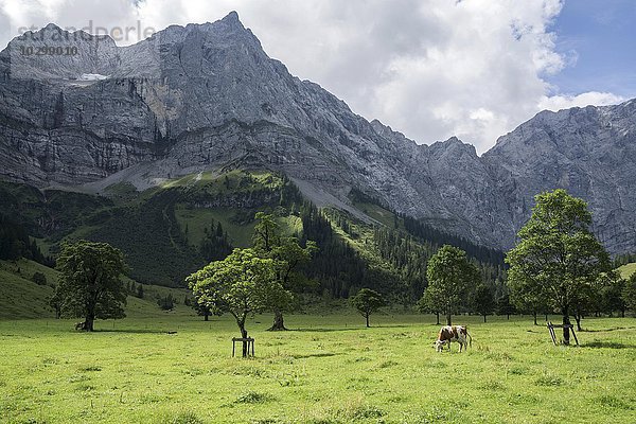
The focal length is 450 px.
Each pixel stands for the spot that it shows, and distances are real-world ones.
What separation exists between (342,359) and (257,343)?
2133 centimetres

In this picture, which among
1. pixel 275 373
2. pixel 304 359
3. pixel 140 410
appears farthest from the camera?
pixel 304 359

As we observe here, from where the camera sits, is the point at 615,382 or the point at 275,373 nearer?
the point at 615,382

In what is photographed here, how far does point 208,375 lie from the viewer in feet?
102

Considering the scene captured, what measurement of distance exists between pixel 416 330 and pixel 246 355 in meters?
42.9

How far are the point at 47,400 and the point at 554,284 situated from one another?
139ft

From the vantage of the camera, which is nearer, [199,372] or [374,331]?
[199,372]

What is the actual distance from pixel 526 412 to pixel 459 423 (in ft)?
11.9

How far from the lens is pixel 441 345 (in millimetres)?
41219

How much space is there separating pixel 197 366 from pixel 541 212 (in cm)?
3608

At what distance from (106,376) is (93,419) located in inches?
511

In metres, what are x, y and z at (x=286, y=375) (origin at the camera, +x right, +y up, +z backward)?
(-2.07, -10.82, -29.86)

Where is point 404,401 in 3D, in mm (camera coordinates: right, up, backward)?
(4055, -8880, -21219)

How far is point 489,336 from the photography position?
58750 millimetres

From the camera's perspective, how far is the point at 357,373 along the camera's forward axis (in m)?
29.5

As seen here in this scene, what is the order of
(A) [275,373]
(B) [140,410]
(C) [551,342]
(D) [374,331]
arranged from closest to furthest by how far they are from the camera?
(B) [140,410], (A) [275,373], (C) [551,342], (D) [374,331]

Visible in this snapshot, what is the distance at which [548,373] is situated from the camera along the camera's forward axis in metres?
25.9

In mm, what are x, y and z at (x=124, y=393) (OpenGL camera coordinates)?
(-10530, -9895, -24609)

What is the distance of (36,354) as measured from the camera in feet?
146

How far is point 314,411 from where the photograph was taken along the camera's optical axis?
18281 mm

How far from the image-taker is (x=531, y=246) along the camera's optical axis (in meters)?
45.5

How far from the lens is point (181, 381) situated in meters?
28.8

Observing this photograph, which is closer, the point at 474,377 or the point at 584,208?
the point at 474,377
